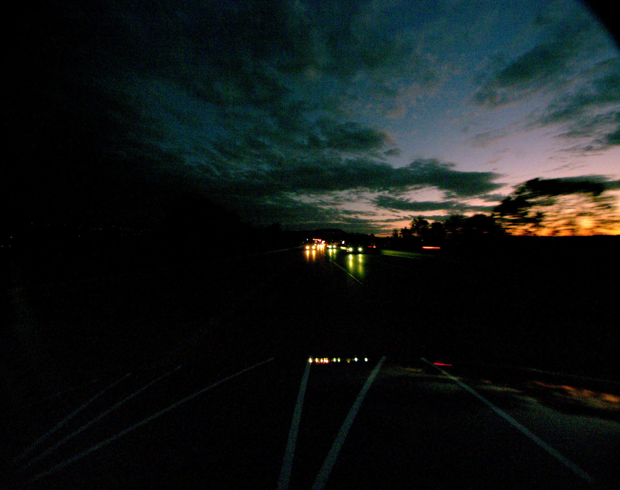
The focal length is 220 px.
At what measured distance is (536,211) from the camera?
115 feet

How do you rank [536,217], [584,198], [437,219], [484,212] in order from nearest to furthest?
[584,198] → [536,217] → [484,212] → [437,219]

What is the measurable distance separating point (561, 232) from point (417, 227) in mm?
39689

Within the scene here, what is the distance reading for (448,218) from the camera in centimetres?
4985

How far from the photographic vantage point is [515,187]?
1296 inches

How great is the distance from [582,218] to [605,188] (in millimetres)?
4981

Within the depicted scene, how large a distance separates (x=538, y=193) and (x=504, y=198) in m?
6.85

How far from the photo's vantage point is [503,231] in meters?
35.9

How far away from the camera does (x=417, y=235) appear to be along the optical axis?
68646mm

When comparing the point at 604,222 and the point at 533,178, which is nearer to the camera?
the point at 604,222

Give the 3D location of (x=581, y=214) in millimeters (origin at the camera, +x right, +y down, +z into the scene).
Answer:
(31697, -3855, 25566)

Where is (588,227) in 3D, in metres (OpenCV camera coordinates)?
(35.49, -2.52, 27.89)

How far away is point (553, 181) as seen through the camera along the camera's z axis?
27851 mm

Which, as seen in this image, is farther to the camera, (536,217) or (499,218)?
(499,218)

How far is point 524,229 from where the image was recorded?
36981mm

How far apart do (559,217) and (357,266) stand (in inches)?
1394

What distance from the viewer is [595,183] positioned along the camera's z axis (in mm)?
25612

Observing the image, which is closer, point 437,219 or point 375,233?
point 375,233

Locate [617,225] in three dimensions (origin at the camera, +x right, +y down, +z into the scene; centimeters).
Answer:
(3539, -254, 2511)

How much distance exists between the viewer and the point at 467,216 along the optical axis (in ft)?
153

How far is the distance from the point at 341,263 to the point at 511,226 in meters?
34.4

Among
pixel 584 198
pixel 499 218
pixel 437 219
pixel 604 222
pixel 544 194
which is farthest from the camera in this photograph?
pixel 437 219

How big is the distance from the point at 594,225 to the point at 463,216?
23309 mm
